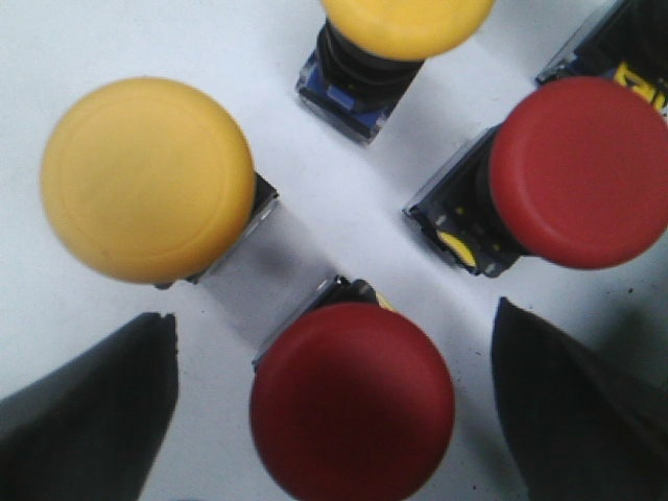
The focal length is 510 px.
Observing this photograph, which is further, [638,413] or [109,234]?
[109,234]

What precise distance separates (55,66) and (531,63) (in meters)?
0.16

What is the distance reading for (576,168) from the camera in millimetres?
99

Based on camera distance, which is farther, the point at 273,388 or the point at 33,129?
the point at 33,129

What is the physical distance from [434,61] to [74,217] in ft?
0.43

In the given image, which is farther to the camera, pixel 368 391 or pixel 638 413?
pixel 368 391

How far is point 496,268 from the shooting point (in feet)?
0.44

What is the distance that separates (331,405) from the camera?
0.09m

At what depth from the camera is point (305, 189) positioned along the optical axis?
0.558ft

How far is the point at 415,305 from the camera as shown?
0.561 feet

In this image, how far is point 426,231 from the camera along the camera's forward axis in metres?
0.16

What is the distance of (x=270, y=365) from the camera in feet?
0.31

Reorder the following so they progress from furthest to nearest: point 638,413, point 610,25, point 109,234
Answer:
1. point 610,25
2. point 109,234
3. point 638,413

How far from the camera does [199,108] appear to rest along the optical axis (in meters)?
0.09

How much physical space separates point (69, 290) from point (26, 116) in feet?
0.19

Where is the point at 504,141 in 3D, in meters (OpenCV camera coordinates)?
(0.033, -0.017, 0.101)

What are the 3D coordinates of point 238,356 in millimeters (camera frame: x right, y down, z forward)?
(-31, 41, 165)

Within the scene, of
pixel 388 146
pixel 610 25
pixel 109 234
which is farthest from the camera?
pixel 388 146

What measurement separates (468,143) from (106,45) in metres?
0.12

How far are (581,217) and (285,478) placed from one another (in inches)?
2.88

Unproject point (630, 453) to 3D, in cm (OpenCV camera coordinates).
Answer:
(3.9, 3.0, 6.8)

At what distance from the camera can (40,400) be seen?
7.0 centimetres
